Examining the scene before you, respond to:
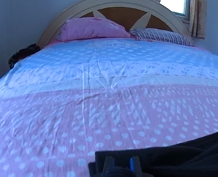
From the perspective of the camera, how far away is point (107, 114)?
26.3cm

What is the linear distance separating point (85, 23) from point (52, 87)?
1141 millimetres

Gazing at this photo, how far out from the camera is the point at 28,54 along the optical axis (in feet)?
4.609

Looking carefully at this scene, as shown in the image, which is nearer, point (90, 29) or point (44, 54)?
point (44, 54)

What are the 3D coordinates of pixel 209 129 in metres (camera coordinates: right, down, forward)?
(0.174, 0.063, 0.223)

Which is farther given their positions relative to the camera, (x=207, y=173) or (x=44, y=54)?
(x=44, y=54)

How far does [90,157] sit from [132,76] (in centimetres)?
30.0

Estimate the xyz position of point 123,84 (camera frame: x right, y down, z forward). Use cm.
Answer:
(3.4, -1.0, 38.6)

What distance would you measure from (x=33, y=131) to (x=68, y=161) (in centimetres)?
8.8

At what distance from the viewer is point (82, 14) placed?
165.9cm

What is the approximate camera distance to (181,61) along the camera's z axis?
26.62 inches

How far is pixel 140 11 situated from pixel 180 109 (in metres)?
1.760

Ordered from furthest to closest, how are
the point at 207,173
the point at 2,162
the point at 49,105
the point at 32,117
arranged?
the point at 49,105, the point at 32,117, the point at 2,162, the point at 207,173

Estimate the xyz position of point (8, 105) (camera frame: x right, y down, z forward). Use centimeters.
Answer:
(-22.2, 2.6, 29.6)

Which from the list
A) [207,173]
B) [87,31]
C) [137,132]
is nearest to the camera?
[207,173]

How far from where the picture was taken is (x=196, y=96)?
1.102ft

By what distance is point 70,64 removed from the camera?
1.877 feet

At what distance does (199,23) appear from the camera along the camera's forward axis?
5.872ft

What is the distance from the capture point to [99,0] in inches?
63.81

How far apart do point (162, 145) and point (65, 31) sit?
1.395 meters

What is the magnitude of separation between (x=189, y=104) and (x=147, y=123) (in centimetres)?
12.8

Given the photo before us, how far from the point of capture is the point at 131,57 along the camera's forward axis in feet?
2.170

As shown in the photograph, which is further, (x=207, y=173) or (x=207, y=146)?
(x=207, y=146)
